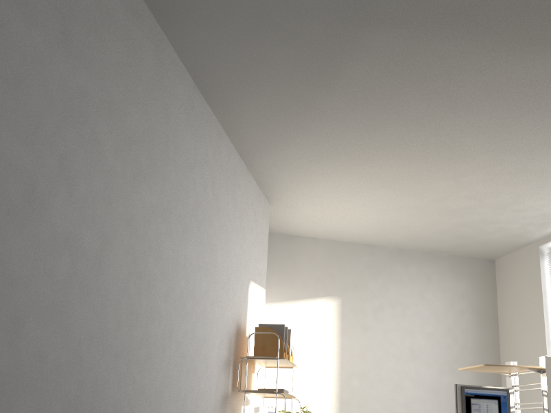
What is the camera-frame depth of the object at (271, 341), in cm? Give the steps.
Opposite edges: (254, 340), (287, 340)
Real span across the view ≈ 26.1 cm
Apparent span = 287 − 254 = 33 px
Focal length ≈ 610 px
Depth = focal length × real span / apparent span = 610 × 26.1 / 33 = 482.5 cm
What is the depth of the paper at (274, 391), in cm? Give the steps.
Opposite edges: (257, 390), (288, 391)
Real span across the view ≈ 25.0 cm
Apparent span = √((288 − 257)² + (391 − 390)²) = 31 px
Depth = focal length × real span / apparent span = 610 × 25.0 / 31 = 491.9 cm
